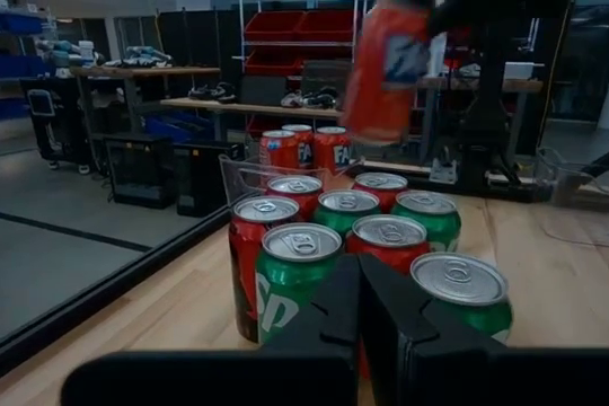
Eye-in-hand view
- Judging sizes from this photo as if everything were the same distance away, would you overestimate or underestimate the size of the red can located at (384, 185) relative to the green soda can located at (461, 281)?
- underestimate
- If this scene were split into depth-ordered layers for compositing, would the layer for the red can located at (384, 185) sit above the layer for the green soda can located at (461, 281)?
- no
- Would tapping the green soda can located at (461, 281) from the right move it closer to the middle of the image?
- yes
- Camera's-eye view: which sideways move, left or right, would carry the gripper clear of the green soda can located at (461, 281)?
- left
